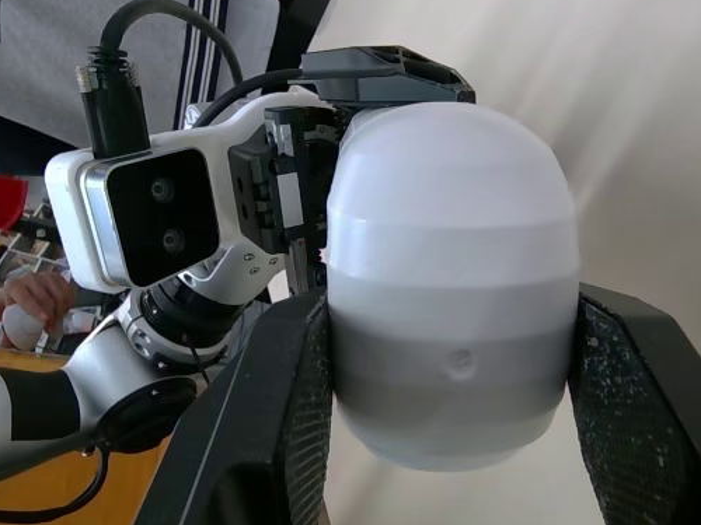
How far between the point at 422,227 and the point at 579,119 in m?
0.19

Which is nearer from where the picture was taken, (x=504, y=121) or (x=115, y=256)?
(x=504, y=121)

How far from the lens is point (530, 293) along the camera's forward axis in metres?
0.08

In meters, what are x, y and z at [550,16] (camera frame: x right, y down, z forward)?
(0.106, -0.131, 0.282)

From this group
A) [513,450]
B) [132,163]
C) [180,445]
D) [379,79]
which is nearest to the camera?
[180,445]

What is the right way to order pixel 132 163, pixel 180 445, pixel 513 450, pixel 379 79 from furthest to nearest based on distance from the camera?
pixel 132 163 > pixel 379 79 > pixel 513 450 > pixel 180 445

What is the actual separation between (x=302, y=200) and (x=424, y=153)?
11.4 centimetres

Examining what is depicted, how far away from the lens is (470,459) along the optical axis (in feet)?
0.28

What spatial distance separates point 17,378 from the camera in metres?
0.36

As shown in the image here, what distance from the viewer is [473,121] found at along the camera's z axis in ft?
0.29

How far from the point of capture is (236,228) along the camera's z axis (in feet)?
0.73

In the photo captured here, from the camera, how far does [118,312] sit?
38.0cm

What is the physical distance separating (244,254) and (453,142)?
0.23 m

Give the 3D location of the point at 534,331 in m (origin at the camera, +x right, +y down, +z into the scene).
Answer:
(0.028, 0.010, 0.081)

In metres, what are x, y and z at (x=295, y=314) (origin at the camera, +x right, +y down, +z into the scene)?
(-0.008, 0.008, 0.082)

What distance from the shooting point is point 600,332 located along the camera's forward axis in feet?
0.25

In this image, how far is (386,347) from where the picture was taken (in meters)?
0.08

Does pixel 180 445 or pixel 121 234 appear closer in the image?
pixel 180 445

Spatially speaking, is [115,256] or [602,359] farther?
[115,256]

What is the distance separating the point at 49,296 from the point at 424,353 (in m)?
0.92

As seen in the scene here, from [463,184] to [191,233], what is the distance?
14.5 centimetres

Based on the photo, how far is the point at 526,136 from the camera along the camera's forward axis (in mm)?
90
